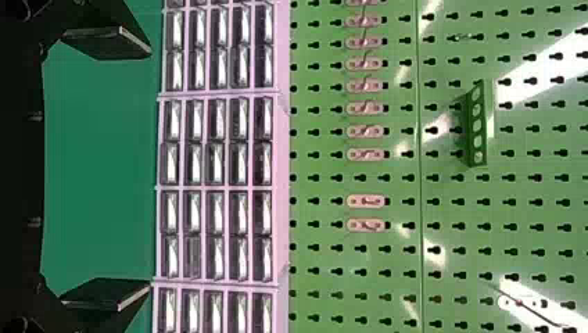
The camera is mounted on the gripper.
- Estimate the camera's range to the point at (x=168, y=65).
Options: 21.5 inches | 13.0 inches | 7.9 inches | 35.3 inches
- 21.5 inches
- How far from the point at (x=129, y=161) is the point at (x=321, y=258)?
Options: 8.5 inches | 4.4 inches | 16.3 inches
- 16.3 inches
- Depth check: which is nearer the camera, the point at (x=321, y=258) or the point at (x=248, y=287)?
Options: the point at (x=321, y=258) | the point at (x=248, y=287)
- the point at (x=248, y=287)
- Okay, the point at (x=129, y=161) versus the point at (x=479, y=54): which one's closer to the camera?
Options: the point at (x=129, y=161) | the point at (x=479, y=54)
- the point at (x=129, y=161)
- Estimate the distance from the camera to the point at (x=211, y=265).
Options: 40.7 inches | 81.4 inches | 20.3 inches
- 20.3 inches
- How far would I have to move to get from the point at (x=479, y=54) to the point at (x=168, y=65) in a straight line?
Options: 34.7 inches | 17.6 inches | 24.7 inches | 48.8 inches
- 24.7 inches
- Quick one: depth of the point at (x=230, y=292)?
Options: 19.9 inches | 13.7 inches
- 19.9 inches
